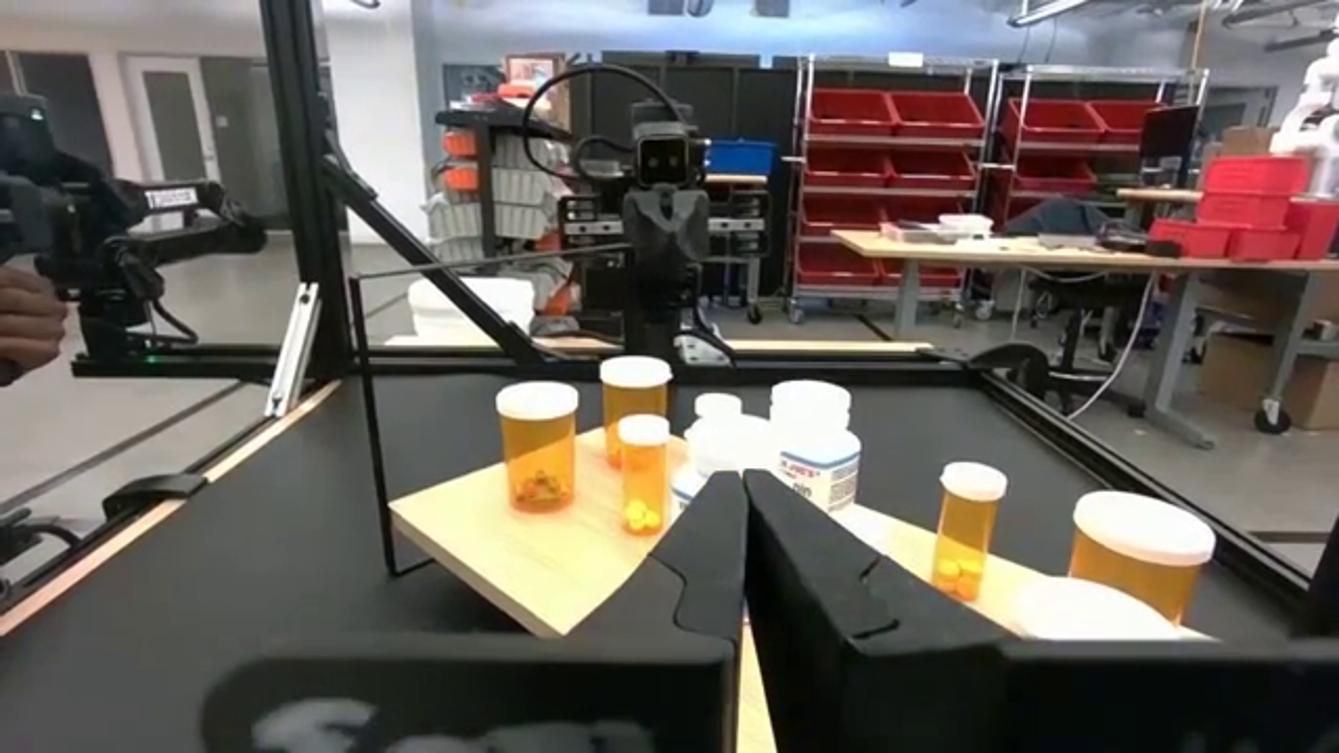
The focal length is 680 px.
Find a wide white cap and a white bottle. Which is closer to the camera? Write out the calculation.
Wide white cap: pixel (1068, 607), depth ≈ 21.2 cm
White bottle: pixel (810, 404), depth ≈ 33.6 cm
Compare the depths: 21.2 < 33.6
Answer: wide white cap
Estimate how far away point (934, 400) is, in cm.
71.9
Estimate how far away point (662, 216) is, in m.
0.553
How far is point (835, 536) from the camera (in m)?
0.079
